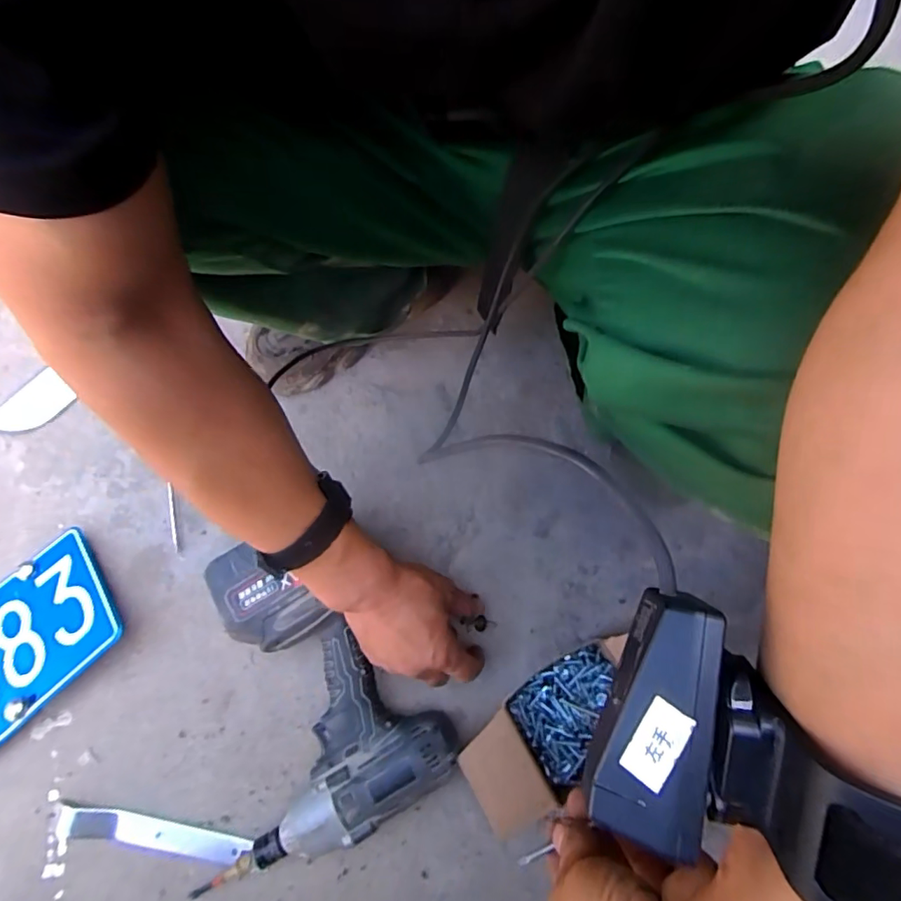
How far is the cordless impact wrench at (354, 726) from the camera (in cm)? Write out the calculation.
Opposite edges: (238, 545), (238, 878)
Real span parallel to the image plane ~ 28.5 cm
Span in the image = 878 - 545 = 333 px
Focal length ~ 510 px
Distance from the camera = focal length * real span / span in the image = 510 * 28.5 / 333 = 43.6 cm
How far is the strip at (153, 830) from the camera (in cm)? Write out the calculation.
Opposite edges: (55, 819), (250, 850)
Real span parallel to the image plane ~ 17.1 cm
Span in the image = sqrt((250 - 55)**2 + (850 - 819)**2) = 197 px
Distance from the camera = focal length * real span / span in the image = 510 * 17.1 / 197 = 44.3 cm
